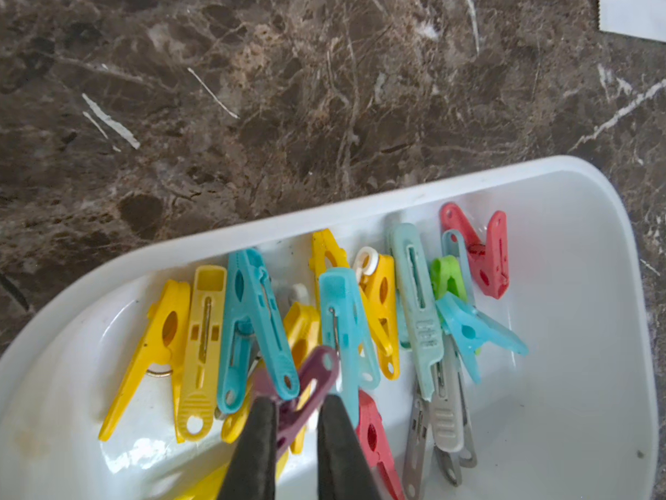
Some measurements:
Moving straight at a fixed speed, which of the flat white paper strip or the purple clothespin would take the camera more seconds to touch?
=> the flat white paper strip
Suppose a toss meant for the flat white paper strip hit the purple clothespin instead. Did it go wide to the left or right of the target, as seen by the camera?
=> left
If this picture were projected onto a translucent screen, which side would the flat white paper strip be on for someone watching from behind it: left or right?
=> left
